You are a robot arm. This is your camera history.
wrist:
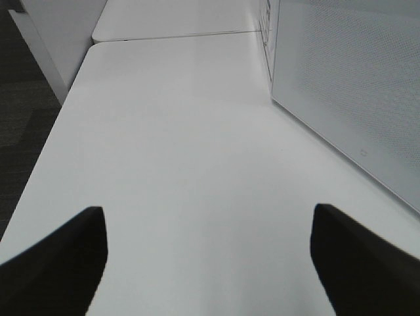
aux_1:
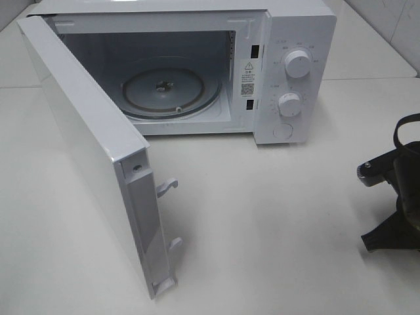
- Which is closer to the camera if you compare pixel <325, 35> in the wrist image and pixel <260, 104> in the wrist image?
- pixel <325, 35> in the wrist image
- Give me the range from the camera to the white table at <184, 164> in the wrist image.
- 46.6 cm
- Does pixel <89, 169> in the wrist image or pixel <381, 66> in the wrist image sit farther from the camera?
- pixel <89, 169> in the wrist image
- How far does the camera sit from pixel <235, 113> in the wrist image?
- 53.2 cm
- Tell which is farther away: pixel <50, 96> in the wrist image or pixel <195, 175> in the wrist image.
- pixel <50, 96> in the wrist image
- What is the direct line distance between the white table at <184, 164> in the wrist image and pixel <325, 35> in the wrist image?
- 24.6 cm
